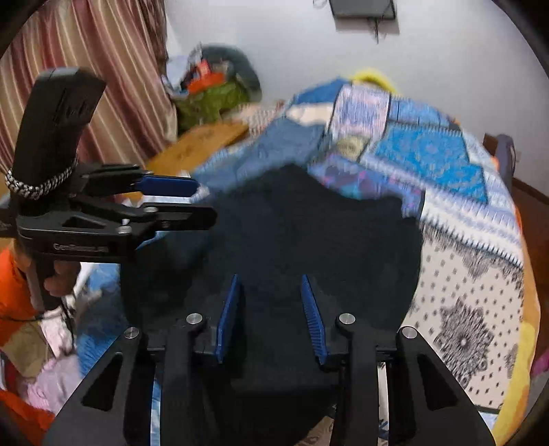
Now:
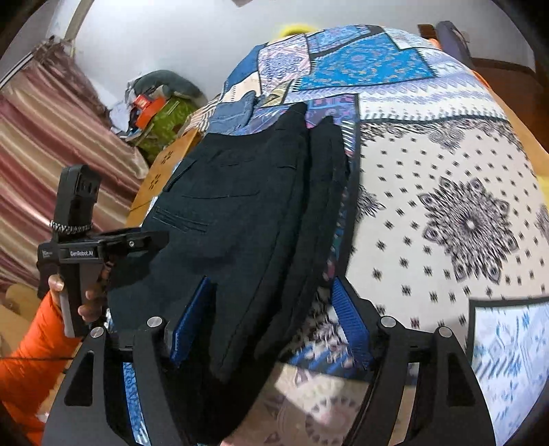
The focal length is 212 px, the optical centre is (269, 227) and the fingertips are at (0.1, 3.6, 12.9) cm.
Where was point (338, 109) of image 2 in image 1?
[406, 197]
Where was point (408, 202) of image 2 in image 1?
[433, 311]
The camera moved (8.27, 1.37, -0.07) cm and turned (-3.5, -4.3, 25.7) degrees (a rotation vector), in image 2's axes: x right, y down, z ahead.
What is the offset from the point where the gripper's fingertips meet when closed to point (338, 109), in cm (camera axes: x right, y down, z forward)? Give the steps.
Same point in image 1: (406, 197)
Lens distortion: too large to triangulate
Depth by eye ≈ 23.8 cm
Right of the camera ≈ 9.1 cm
Down from the camera ≈ -15.7 cm
From the fingertips = (right, down, depth) - fingertips = (9.1, -15.7, 23.8) - (0.1, 3.6, 12.9) = (9.0, -19.3, 10.9) cm
Between the fingers? no
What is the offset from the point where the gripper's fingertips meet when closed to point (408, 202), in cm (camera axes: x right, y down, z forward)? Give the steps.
Same point in image 1: (433, 311)
Lens distortion: too large to triangulate
Depth by eye ≈ 14.5 cm
Right of the camera ≈ 11.4 cm
Down from the camera ≈ -2.0 cm
From the fingertips = (right, down, depth) - fingertips = (11.4, -2.0, 14.5) - (0.1, 3.6, 12.9) = (11.3, -5.6, 1.6) cm
Between the fingers? no
